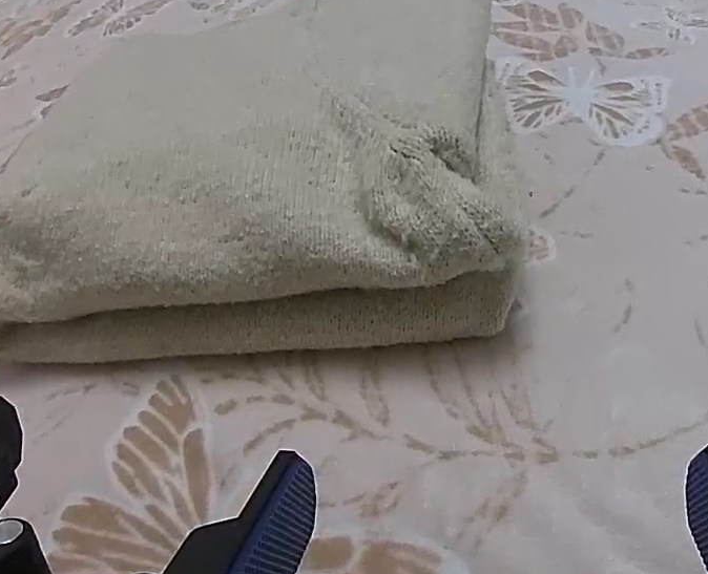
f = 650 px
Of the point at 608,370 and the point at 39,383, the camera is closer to the point at 608,370.
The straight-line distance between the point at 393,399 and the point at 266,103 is 5.5 in.
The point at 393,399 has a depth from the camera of 9.2 in.
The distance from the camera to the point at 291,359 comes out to 10.1 in.
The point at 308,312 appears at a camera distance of 9.5 in.
